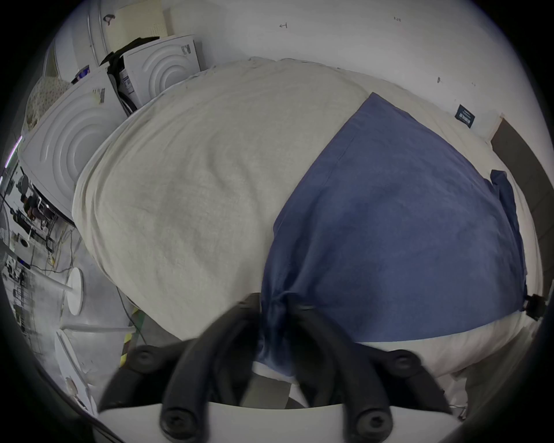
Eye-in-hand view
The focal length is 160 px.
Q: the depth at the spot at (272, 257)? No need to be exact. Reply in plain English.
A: From the lens, the spot at (272, 257) is about 13 centimetres away.
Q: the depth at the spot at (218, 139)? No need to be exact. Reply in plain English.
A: From the lens, the spot at (218, 139) is about 21 centimetres away.
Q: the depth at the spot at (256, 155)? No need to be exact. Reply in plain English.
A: From the lens, the spot at (256, 155) is about 18 centimetres away.
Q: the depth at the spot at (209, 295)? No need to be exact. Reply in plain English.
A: From the lens, the spot at (209, 295) is about 12 centimetres away.
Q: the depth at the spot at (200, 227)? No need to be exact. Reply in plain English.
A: From the lens, the spot at (200, 227) is about 14 centimetres away.
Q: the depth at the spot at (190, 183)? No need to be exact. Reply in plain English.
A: From the lens, the spot at (190, 183) is about 17 centimetres away.
